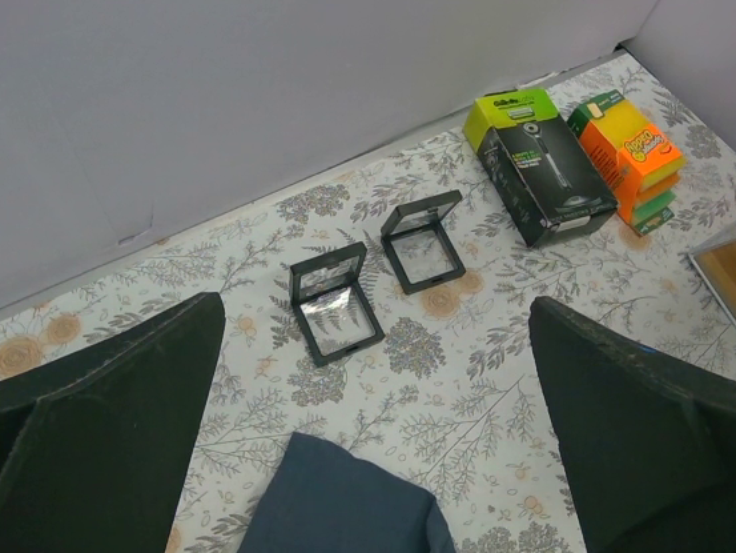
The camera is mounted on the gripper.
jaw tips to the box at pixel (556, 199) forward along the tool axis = 10 in
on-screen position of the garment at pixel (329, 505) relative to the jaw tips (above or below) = below
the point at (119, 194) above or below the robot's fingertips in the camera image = above
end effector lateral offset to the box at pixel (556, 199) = 6 in to the right
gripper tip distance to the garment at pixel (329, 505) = 12 in
